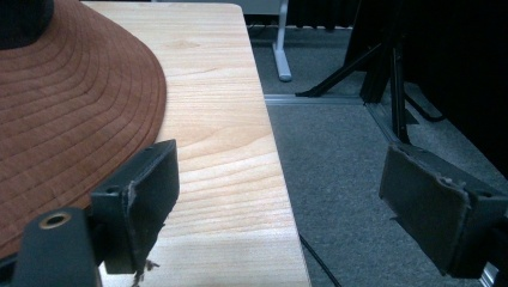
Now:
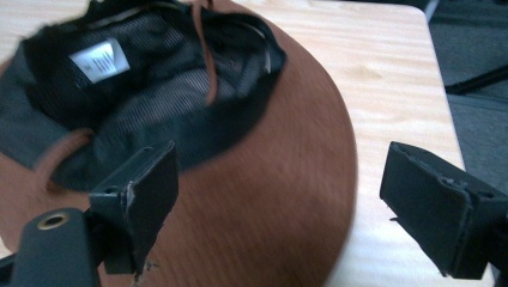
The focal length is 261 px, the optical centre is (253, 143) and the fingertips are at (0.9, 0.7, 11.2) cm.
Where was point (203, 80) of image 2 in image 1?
out of view
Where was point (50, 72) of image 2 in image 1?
out of view
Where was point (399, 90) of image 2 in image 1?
[214, 52]
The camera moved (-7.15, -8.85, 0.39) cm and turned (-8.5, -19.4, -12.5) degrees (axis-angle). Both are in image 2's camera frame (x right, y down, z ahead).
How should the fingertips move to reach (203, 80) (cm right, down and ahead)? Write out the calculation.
Same point in image 1: out of view, so can't triangulate
Depth by eye ≈ 27.3 cm
Right of the camera = (x − centre x) × depth / focal length = (203 − 253) × 27.3 / 261 = -5.2 cm
Down from the camera = (y − centre y) × depth / focal length = (80 − 143) × 27.3 / 261 = -6.6 cm
From the fingertips = (right, down, depth) − fingertips = (-5.2, -6.6, 27.3) − (0.9, 0.7, 11.2) = (-6.1, -7.3, 16.1) cm
Is that point where the fingertips would close? no
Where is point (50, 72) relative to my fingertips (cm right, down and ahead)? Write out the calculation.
Same point in image 1: out of view, so can't triangulate
Depth by eye ≈ 23.5 cm
Right of the camera ≈ -18.4 cm
Down from the camera ≈ -6.5 cm
From the fingertips = (right, down, depth) − fingertips = (-18.4, -6.5, 23.5) − (0.9, 0.7, 11.2) = (-19.3, -7.2, 12.3) cm
Is that point where the fingertips would close? no
